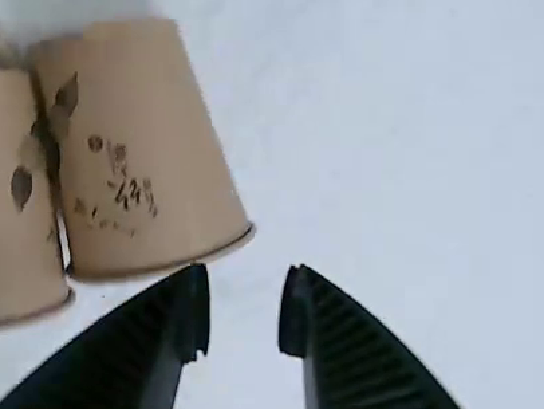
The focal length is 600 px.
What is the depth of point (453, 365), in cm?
34.0
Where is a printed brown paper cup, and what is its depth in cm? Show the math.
Position in the image: (133, 165)
Edges: (60, 160), (215, 130)
Size in the image = √((215 - 60)² + (160 - 130)²) = 158 px
Real size ≈ 5.8 cm
Distance from the camera = focal length · real size / size in the image = 600 · 5.8 / 158 = 22.0 cm
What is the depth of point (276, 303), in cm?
30.1
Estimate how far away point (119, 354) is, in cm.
10.8
